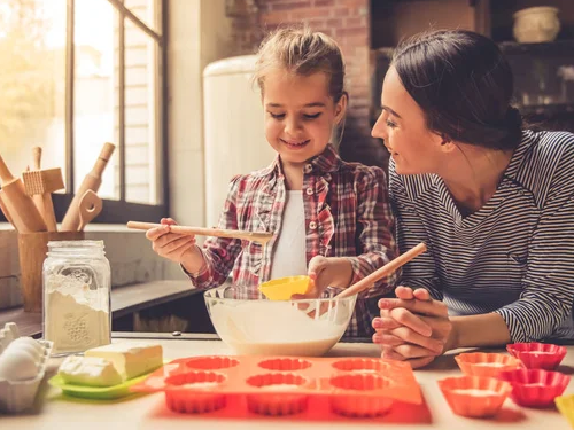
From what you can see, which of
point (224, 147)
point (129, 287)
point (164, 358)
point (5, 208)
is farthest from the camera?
point (224, 147)

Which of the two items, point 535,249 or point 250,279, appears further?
point 250,279

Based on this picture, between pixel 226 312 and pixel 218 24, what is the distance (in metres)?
3.10

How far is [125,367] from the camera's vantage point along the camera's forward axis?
0.77 metres

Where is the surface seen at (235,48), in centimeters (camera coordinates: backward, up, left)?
(-390, 103, 32)

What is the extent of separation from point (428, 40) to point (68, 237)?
965mm

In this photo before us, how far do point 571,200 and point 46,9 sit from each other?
1.88m

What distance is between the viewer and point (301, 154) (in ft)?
4.76

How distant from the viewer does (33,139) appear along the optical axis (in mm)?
2164

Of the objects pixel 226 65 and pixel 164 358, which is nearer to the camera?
pixel 164 358

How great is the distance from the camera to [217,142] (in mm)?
3138

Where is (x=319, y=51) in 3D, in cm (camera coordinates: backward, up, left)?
(-148, 38, -8)

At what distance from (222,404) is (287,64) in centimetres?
92

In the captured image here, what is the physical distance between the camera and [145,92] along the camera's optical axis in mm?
3339

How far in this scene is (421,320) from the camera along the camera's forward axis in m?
0.93

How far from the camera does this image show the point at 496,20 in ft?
12.0

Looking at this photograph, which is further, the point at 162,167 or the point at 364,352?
the point at 162,167

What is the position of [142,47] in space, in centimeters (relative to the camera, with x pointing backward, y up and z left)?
(-327, 87, 75)

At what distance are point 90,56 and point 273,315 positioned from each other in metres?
2.09

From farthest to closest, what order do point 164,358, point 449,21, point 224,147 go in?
point 449,21 → point 224,147 → point 164,358

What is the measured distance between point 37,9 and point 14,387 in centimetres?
185

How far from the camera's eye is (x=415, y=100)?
4.15 ft

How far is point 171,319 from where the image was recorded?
6.72ft
